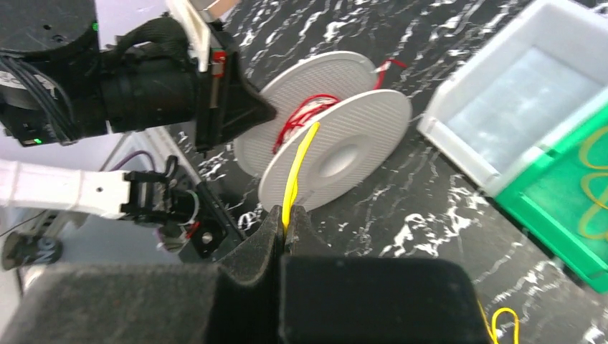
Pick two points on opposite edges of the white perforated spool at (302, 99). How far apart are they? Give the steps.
Real size ≈ 17.1 cm
Opposite edges: (234, 152), (360, 55)
Apparent size = √((360 - 234)² + (152 - 55)²) = 159 px
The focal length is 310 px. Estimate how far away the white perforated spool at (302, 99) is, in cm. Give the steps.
Depth = focal length · real size / apparent size = 310 · 17.1 / 159 = 33.3 cm
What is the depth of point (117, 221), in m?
0.692
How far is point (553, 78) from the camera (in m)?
0.360
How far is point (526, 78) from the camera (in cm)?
37.4
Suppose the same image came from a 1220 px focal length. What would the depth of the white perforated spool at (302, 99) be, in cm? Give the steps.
Depth = focal length · real size / apparent size = 1220 · 17.1 / 159 = 131.2 cm
